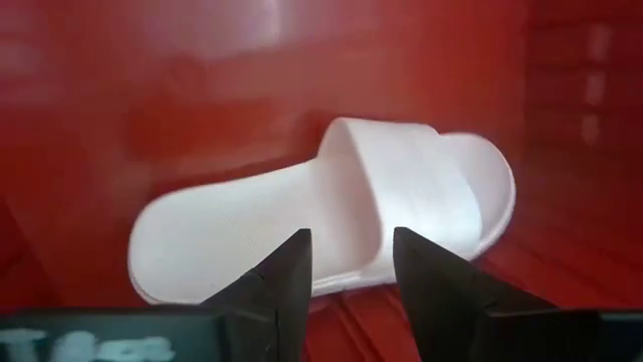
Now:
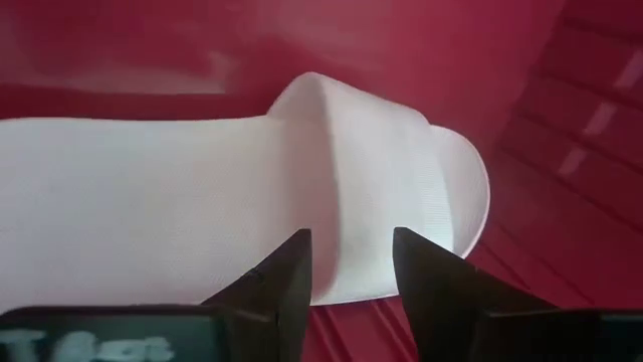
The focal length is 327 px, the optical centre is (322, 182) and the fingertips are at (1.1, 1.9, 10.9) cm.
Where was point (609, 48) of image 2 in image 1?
[573, 33]
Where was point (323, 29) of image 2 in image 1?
[343, 89]
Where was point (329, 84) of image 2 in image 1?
[352, 123]
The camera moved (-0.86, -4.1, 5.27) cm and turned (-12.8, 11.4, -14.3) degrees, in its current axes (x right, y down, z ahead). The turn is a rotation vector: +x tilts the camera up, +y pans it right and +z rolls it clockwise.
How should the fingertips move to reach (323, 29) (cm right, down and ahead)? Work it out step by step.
In image 1: (343, 89)
Lens distortion: small
Corrected for the turn = (343, 89) rotated by (12.8, -11.4, 14.3) degrees = (311, 4)
Shift in y = 4 - 29 = -25 px
Pixels from centre = 4 - 182 = -178 px
Depth = (focal length × move down - pixels from centre × move ahead) / shift = (327 × (-4.1) - (-178) × 5.27) / (-25) = (-1340.7 - (-938.06)) / (-25) = -402.64 / (-25) = 16.1 cm
Right of the camera = (x - centre x) × depth / focal length = (323 - 322) × 16.1 / 327 = 0.0 cm
Down from the camera = (y - centre y) × depth / focal length = (29 - 182) × 16.1 / 327 = -7.5 cm
Offset = (right, down, depth) - fingertips = (0.0, -7.5, 16.1) - (1.1, 1.9, 10.9) = (-1.1, -9.4, 5.2) cm
Would the fingertips close on that exact spot? no
